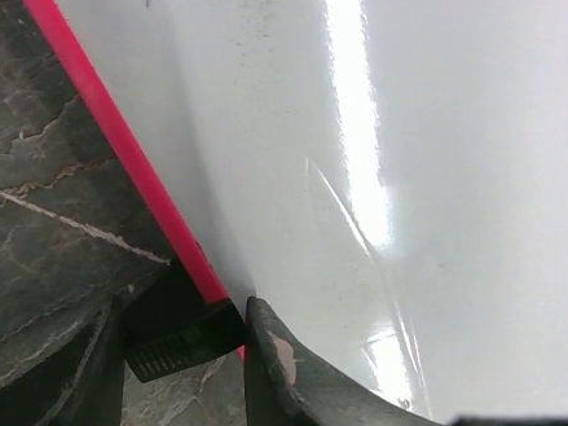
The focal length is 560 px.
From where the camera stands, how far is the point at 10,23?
134mm

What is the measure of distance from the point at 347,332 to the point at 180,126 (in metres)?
0.084

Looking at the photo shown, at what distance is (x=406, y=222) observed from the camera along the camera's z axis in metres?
0.180

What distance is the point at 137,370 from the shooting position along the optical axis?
0.145 meters

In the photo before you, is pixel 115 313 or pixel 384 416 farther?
pixel 115 313

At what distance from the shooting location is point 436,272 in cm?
18.8

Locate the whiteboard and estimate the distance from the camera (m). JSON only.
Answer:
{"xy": [475, 163], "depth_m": 0.186}

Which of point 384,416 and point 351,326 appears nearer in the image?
point 384,416

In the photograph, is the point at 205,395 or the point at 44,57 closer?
the point at 44,57

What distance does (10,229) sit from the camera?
131mm

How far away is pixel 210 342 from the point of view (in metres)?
0.149

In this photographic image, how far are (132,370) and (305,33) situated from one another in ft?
0.332

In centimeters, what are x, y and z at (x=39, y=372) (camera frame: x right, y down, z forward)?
(-4.1, 2.7, 8.8)

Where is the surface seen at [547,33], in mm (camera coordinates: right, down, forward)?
(77, -53, 183)

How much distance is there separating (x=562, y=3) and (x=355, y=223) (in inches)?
3.49

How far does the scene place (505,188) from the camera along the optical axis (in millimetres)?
192

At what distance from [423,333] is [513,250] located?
4.0cm

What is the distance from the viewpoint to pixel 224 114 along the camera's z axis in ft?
0.495
